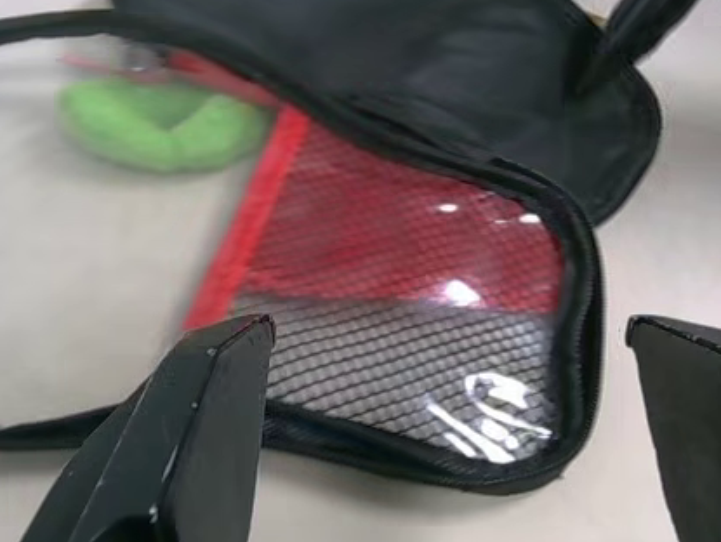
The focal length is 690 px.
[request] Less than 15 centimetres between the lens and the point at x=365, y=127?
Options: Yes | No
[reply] No
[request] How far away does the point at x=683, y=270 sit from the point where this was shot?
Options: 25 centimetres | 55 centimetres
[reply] 25 centimetres
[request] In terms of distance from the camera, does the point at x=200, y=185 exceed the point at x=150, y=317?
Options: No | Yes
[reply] Yes
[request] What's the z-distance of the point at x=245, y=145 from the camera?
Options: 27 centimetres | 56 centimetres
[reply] 27 centimetres
